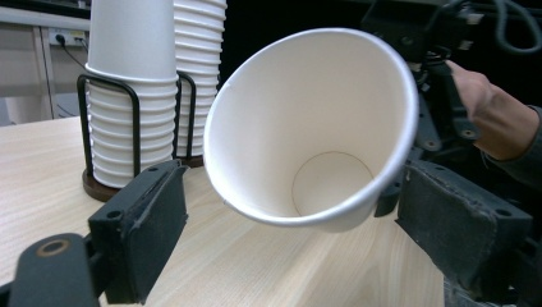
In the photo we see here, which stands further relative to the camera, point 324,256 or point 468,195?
point 324,256

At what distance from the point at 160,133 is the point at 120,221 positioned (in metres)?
0.240

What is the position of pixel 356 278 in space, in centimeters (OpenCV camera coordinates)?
(7.8, 11.6, 25.6)

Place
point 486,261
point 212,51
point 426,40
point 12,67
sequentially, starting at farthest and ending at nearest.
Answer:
point 12,67, point 212,51, point 426,40, point 486,261

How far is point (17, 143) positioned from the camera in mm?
358

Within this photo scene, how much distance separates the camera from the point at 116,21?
237mm

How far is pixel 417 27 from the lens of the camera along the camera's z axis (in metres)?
0.164

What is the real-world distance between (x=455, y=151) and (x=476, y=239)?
11.4cm

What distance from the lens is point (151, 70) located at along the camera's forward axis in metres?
0.259

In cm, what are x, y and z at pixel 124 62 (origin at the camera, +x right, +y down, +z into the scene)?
(-13.2, -8.2, 24.7)

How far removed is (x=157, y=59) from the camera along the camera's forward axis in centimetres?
26.0

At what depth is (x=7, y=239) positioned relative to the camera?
0.226 meters

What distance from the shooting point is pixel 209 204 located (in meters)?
0.318

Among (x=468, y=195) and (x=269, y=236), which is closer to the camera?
(x=468, y=195)

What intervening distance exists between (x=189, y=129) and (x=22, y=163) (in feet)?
0.643

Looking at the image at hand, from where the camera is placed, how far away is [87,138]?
0.929 feet

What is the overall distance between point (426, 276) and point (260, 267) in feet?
0.544
